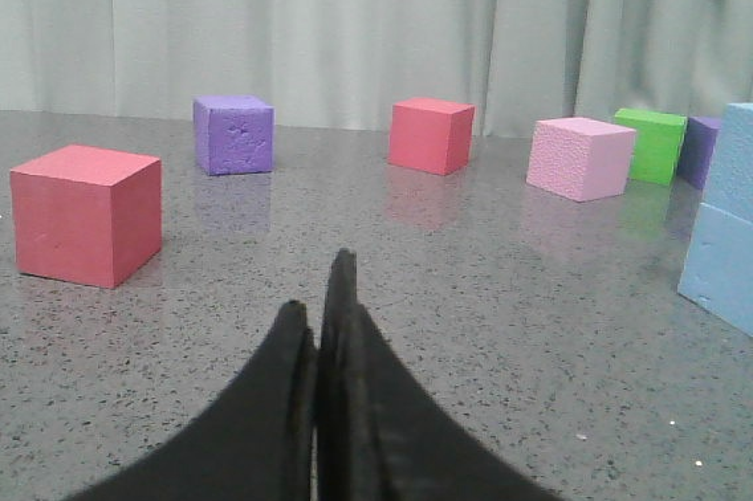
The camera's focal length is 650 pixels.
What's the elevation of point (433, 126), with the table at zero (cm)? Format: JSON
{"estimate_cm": 4.5}
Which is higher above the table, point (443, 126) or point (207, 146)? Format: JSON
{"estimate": "point (443, 126)"}
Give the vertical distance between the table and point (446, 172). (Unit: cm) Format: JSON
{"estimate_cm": 0.0}
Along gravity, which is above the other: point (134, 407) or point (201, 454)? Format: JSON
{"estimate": "point (201, 454)"}
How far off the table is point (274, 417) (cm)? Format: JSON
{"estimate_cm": 12.5}
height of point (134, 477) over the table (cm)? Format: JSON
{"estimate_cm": 12.7}
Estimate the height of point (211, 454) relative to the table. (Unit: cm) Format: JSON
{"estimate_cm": 12.6}
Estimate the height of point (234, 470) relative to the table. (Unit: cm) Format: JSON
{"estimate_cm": 12.7}
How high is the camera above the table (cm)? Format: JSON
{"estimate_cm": 17.1}
